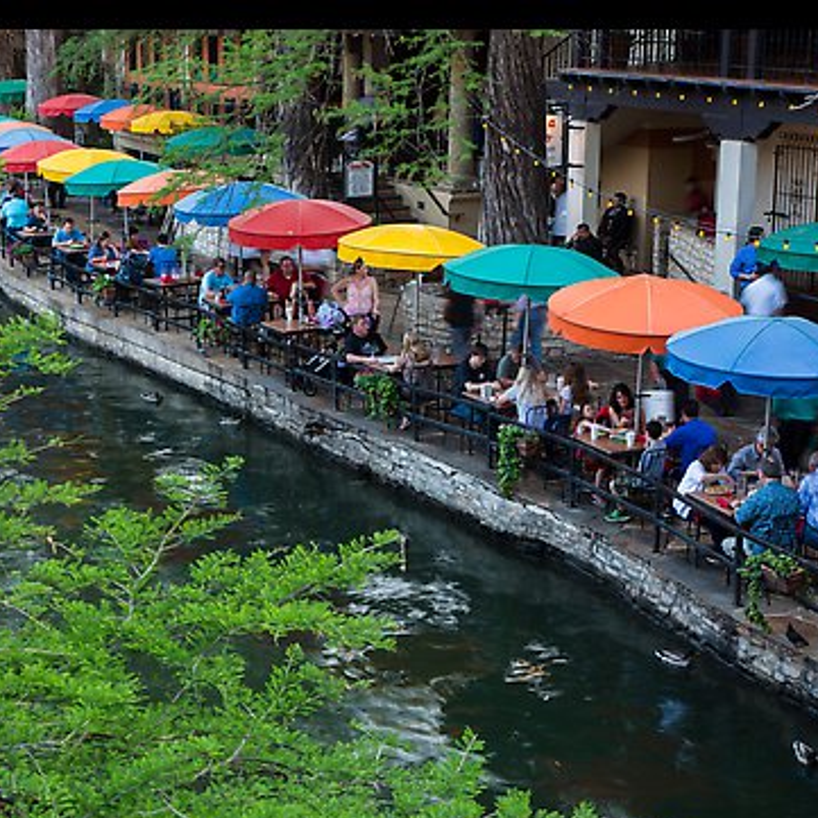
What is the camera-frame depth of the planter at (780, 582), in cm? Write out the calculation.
Opposite edges: (761, 579), (805, 584)
Actual size across the line of sight ≈ 31.8 cm
Apparent size = sqrt((805 - 761)^2 + (584 - 579)^2) = 44 px
Focal length ≈ 1780 px
Distance from the camera = focal length * actual size / apparent size = 1780 * 31.8 / 44 = 1286.5 cm
